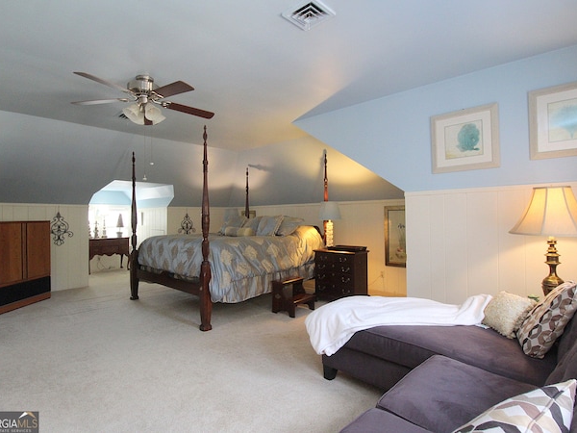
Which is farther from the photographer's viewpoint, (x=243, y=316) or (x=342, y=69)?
(x=243, y=316)

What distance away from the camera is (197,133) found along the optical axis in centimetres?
489

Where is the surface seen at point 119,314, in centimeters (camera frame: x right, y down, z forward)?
(-209, 121, 409)

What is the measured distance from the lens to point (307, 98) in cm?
346

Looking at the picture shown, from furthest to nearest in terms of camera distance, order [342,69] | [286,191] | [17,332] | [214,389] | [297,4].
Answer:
[286,191] > [17,332] > [342,69] > [214,389] > [297,4]

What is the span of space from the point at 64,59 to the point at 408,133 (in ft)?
10.1

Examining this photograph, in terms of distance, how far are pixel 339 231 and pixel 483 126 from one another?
301 centimetres

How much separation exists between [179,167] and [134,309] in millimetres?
2772

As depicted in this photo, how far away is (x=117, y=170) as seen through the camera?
5554 mm

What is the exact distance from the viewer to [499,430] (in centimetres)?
70

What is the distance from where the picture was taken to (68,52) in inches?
96.6

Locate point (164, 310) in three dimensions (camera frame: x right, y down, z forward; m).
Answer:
(-1.60, 1.21, 4.27)

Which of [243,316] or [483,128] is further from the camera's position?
[243,316]

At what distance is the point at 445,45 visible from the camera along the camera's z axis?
8.05 feet

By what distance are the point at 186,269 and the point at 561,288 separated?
11.3 feet

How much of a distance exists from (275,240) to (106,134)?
2873 millimetres

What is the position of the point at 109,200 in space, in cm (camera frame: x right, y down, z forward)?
(-412, -36, 758)

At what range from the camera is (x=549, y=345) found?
162 centimetres

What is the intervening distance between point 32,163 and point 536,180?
585 cm

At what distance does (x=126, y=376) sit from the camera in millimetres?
2496

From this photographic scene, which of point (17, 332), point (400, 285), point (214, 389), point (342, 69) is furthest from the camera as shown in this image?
point (400, 285)

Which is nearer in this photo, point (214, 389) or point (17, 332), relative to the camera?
point (214, 389)

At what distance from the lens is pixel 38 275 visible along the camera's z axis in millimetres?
4768
